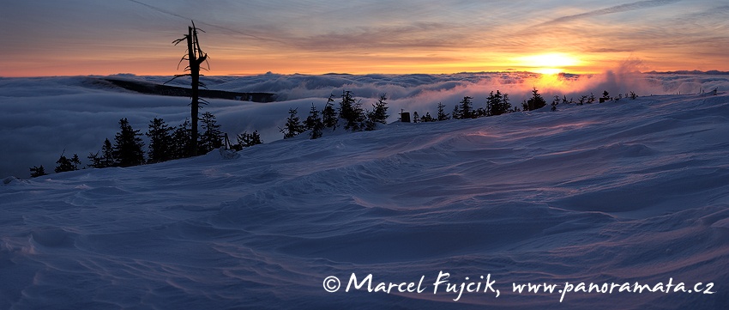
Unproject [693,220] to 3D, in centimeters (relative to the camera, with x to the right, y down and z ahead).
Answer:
(213, 42, 284)

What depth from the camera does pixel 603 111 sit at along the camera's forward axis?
10406 mm

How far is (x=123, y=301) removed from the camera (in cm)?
260

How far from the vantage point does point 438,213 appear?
401 centimetres

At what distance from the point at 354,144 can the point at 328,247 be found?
639 cm

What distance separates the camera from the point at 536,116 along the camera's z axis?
36.7 ft

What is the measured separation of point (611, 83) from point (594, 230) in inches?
2594

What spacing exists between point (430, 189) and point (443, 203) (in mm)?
797

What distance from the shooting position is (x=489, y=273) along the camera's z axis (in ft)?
8.56

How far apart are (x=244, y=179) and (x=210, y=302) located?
4423 mm

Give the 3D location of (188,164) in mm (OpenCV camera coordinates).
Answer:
(-3725, 199, 9273)

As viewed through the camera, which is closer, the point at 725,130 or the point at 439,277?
the point at 439,277

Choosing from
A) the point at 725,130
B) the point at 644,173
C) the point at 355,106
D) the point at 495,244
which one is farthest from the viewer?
the point at 355,106

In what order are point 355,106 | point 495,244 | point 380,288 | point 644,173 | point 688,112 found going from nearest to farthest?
point 380,288
point 495,244
point 644,173
point 688,112
point 355,106

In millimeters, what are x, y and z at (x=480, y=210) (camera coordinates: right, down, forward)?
(1019, 489, 3846)

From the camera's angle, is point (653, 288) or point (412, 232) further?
point (412, 232)

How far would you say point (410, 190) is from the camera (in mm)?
5328

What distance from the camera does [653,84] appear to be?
49.3 metres

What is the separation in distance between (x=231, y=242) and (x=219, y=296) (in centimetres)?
123

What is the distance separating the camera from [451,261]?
2818mm

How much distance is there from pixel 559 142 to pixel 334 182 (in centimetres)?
378

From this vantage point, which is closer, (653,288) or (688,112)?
(653,288)

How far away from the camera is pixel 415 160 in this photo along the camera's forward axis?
282 inches
